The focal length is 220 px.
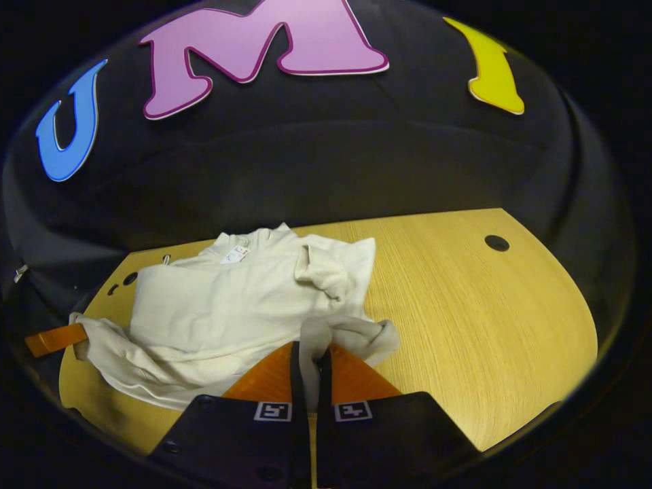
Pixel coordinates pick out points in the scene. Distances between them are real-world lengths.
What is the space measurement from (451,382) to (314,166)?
15.79 inches

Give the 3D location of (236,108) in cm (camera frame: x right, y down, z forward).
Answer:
(-12.2, -22.3, 23.3)

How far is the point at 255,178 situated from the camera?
1.148ft

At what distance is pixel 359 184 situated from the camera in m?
0.384

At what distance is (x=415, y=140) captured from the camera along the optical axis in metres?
0.307

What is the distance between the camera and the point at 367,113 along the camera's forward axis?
26.6 cm

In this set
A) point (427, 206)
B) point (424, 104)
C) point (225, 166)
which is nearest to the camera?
point (424, 104)

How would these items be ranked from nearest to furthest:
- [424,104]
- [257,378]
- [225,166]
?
[257,378] → [424,104] → [225,166]

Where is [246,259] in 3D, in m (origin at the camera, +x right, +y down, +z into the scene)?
(-0.147, 0.032, 0.383)

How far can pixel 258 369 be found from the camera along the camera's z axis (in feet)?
0.310

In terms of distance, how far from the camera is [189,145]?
0.266 meters

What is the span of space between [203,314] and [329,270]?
19.8 cm

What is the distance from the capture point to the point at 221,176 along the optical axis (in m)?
0.333

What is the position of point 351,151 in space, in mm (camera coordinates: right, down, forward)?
(44, -172, 323)

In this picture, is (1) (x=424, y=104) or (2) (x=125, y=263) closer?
(1) (x=424, y=104)

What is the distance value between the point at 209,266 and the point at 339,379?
35.9 centimetres

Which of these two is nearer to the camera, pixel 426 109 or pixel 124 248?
pixel 426 109

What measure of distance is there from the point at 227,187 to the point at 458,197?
19.00 inches

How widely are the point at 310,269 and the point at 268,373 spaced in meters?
0.186

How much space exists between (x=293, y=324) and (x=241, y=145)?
305 mm

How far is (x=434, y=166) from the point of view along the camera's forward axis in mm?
352

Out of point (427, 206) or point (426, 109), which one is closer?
point (426, 109)

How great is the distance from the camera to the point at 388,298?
0.288 m
